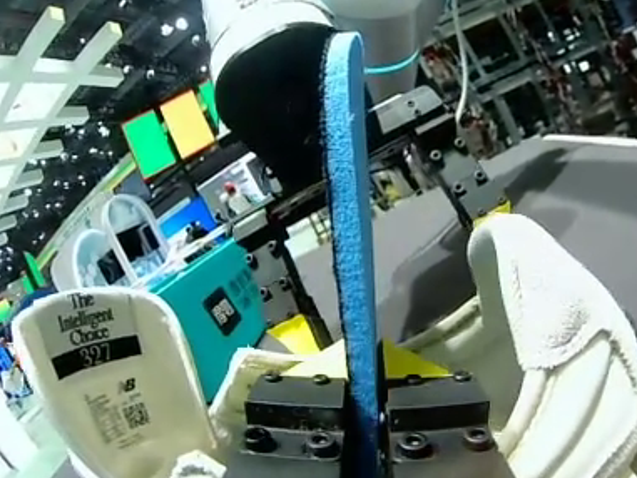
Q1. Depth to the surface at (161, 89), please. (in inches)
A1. It's 257.7 in away.

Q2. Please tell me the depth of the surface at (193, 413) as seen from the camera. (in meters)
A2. Its depth is about 0.119 m.

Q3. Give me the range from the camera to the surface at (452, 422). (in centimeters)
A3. Depth: 7.2 cm.

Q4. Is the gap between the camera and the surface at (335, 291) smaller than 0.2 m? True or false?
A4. False.

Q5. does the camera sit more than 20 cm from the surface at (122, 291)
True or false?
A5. False.

